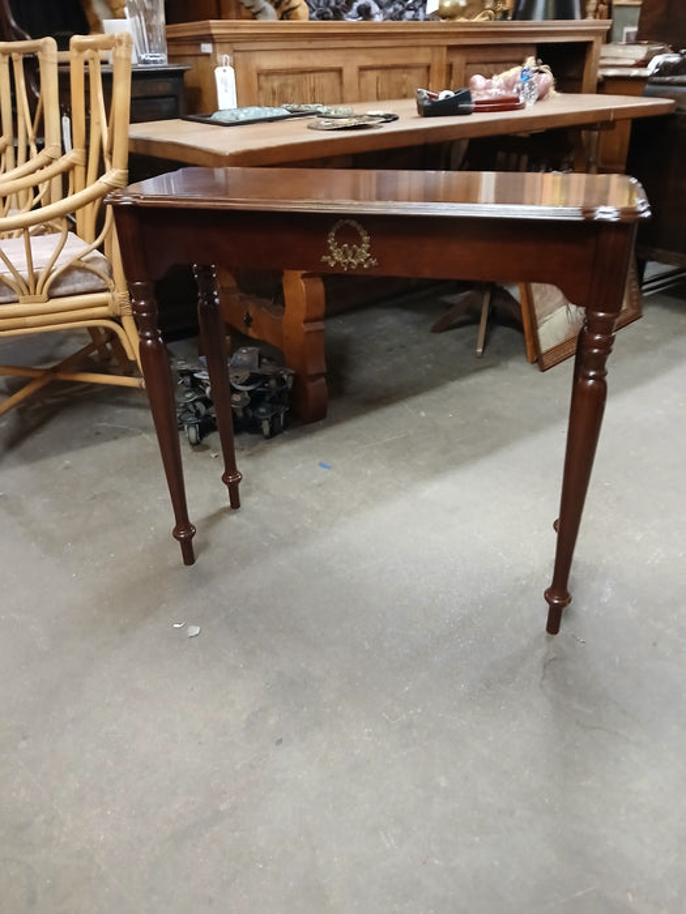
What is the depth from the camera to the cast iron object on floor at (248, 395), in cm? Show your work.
Opposite edges: (176, 396), (291, 396)
Real span across the line of sight ≈ 33.2 cm
Apparent span = 291 - 176 = 115 px
Focal length ≈ 730 px
Distance = focal length · real span / apparent span = 730 · 33.2 / 115 = 210.7 cm
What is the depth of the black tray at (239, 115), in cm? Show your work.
Opposite edges: (181, 119), (313, 113)
Real span across the line of sight ≈ 38.3 cm
Apparent span = √((313 - 181)² + (119 - 113)²) = 132 px
Distance = focal length · real span / apparent span = 730 · 38.3 / 132 = 211.8 cm
